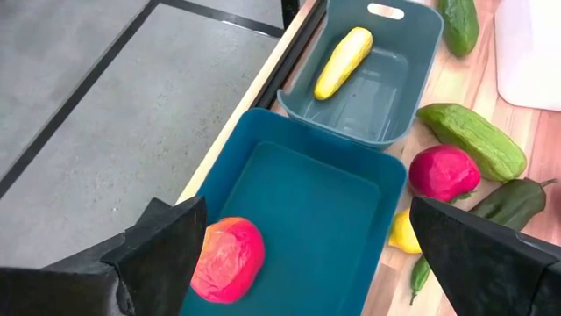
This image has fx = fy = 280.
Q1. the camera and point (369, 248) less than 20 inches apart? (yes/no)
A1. Yes

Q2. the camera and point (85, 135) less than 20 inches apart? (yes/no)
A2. No

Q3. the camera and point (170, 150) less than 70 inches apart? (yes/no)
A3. Yes

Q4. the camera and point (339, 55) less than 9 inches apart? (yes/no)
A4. No

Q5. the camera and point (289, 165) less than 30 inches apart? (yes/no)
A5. Yes

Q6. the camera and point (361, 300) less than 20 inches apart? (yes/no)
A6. Yes

